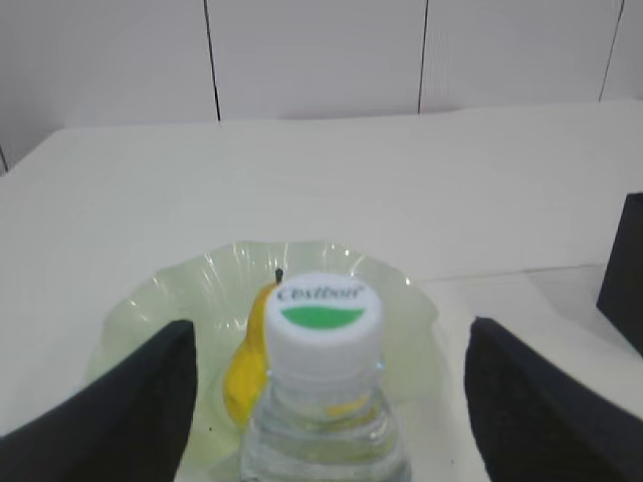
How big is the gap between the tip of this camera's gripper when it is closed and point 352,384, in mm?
11

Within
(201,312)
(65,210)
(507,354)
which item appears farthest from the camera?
(65,210)

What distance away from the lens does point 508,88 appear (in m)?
1.012

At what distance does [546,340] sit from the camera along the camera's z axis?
1.263 ft

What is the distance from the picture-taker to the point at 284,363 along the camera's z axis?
12.4 centimetres

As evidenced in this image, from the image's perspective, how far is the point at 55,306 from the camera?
0.434 metres

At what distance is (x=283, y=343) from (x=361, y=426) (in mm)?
35

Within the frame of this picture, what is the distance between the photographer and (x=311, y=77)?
0.942 meters

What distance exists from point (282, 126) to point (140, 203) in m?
0.371

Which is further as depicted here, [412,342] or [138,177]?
[138,177]

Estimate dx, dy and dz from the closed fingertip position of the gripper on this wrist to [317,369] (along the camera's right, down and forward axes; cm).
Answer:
(-0.3, 0.4, 0.1)

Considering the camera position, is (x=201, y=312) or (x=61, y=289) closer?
(x=201, y=312)

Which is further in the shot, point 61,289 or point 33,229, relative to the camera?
point 33,229

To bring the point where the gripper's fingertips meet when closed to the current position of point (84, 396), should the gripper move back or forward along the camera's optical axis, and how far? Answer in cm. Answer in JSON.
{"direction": "back", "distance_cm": 3.7}

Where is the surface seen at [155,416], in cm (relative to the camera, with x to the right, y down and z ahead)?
(-3.2, 3.6, 9.4)

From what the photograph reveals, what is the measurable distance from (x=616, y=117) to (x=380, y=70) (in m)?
0.447

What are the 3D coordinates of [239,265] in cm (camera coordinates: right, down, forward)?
(-6.7, 3.3, 39.8)

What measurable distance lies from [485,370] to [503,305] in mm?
344

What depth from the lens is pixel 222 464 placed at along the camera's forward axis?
274 mm

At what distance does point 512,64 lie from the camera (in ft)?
3.248

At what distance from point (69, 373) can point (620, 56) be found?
3.673 ft

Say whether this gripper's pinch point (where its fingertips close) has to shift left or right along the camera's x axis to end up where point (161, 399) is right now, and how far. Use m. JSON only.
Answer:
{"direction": "left", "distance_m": 0.034}

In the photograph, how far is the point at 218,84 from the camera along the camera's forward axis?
0.919 meters

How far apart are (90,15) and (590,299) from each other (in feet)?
2.778

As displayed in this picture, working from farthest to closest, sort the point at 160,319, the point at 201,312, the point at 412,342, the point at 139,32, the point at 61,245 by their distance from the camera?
the point at 139,32 → the point at 61,245 → the point at 201,312 → the point at 160,319 → the point at 412,342

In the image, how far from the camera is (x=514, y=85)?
1.012 metres

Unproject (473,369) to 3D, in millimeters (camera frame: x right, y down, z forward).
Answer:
(34, 33, 113)
